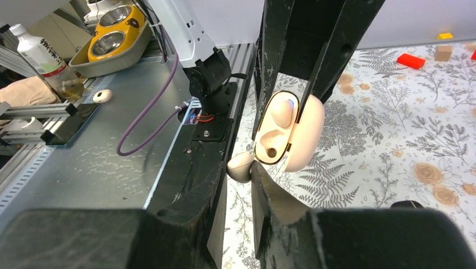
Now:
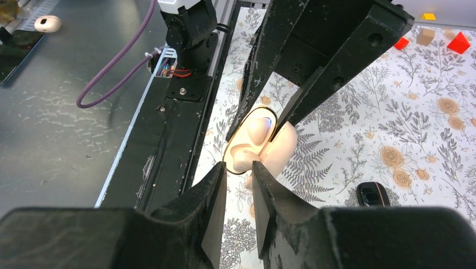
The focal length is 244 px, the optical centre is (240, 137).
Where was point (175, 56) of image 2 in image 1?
[200, 106]
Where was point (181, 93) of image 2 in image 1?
[205, 135]
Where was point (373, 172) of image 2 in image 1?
[408, 191]
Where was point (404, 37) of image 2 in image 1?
[419, 57]
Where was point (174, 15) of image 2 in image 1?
[193, 68]
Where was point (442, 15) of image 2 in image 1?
[459, 32]
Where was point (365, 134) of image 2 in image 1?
[392, 153]
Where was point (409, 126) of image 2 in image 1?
[442, 139]
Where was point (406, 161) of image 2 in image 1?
[446, 176]
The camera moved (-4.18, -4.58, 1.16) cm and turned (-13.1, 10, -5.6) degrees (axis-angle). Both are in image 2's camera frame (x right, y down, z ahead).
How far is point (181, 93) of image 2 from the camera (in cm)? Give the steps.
In image 1: (205, 135)
Lens distortion: small
Without the rotation = (205, 135) rotated by (13.1, -10, 5.6) degrees = (161, 71)
Shift in y = 71 − 93 = -22 px
Pixels from centre = 71 − 137 = -66 px
Depth = (focal length × move down − pixels from centre × move ahead) / shift = (244 × (-4.58) − (-66) × 1.16) / (-22) = (-1117.52 − (-76.56)) / (-22) = -1040.96 / (-22) = 47.3 cm
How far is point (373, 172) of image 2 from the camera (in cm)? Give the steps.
In image 1: (408, 191)
Lens distortion: small
Without the rotation = (408, 191) rotated by (13.1, -10, 5.6) degrees = (345, 144)
Shift in x = 345 − 373 = -28 px
Pixels from centre = 345 − 240 = 105 px
Depth = (focal length × move right − pixels from centre × move ahead) / shift = (244 × (-4.18) − 105 × 1.16) / (-28) = (-1019.92 − 121.8) / (-28) = -1141.72 / (-28) = 40.8 cm
